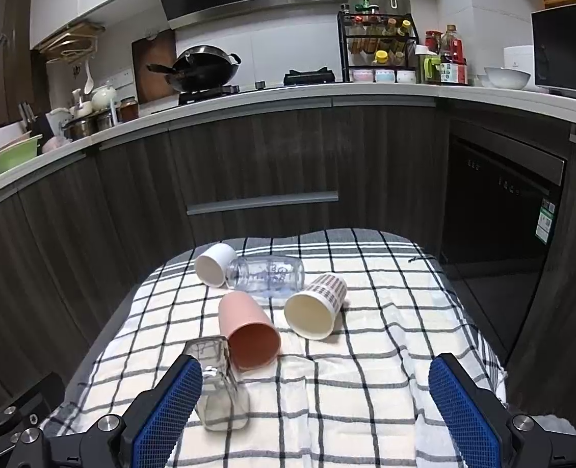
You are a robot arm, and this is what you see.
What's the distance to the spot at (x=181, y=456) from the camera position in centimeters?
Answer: 26.8
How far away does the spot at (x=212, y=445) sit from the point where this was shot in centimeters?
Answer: 28.2
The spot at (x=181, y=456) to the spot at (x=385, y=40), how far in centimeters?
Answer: 159.7
